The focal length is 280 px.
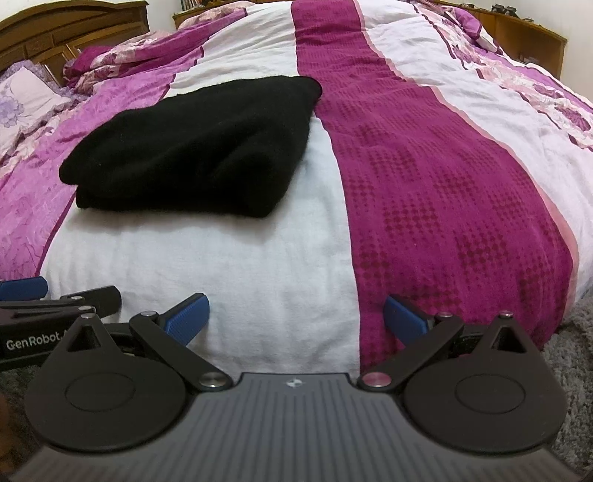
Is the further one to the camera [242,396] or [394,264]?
[394,264]

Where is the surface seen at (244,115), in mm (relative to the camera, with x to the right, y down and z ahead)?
(-48, -110, 235)

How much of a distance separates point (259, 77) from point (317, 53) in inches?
7.68

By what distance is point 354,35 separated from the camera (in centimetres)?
64.1

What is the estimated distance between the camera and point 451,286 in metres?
0.175

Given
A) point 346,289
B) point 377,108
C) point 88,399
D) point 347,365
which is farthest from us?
point 377,108

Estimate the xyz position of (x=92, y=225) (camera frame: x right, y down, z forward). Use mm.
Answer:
(-221, -11, 241)

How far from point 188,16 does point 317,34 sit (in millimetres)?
2239

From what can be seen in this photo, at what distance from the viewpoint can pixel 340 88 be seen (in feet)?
1.380

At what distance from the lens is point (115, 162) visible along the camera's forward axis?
0.711ft

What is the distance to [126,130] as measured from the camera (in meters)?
0.232

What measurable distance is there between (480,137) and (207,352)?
15.44 inches

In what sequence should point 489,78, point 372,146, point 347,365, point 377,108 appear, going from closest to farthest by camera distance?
point 347,365, point 372,146, point 377,108, point 489,78

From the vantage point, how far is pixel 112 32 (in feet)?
3.560

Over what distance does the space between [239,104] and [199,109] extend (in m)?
0.045

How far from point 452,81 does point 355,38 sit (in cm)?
36.7

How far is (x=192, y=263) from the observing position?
0.667ft

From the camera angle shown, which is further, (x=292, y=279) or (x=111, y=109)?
(x=111, y=109)

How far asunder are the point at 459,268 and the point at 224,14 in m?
1.178

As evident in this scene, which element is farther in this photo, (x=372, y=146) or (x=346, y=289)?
(x=372, y=146)

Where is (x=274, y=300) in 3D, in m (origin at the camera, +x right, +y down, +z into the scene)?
(-0.016, 0.044, 0.182)

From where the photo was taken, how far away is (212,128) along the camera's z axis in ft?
0.754

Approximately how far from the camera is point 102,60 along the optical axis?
0.795 m
